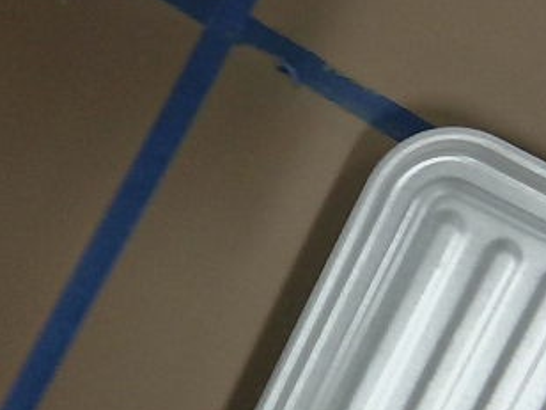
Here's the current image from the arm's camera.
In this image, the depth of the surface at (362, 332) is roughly 25.5 cm.
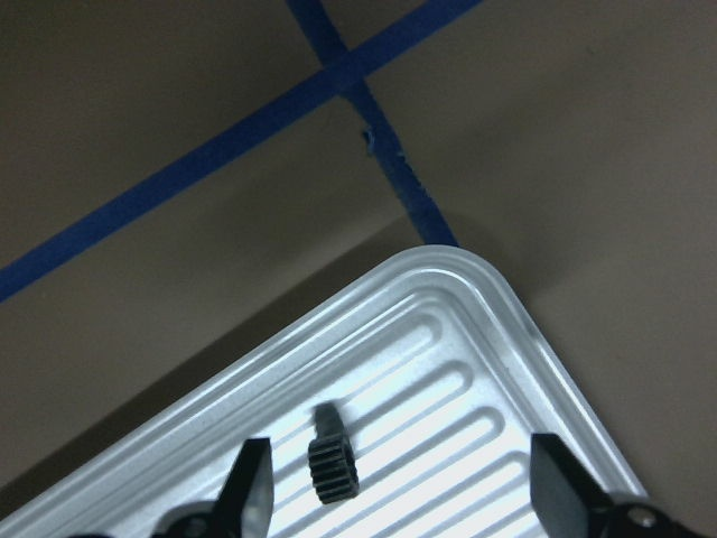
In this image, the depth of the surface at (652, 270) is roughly 17.8 cm.
